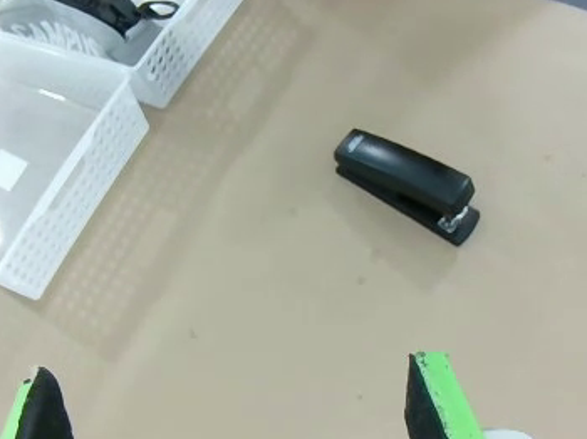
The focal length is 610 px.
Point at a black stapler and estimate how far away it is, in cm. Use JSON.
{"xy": [423, 188], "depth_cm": 41.8}
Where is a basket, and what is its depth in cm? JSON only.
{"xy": [10, 138], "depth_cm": 59.0}
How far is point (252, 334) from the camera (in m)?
0.452
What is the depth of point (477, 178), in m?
0.469
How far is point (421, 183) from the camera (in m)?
0.418
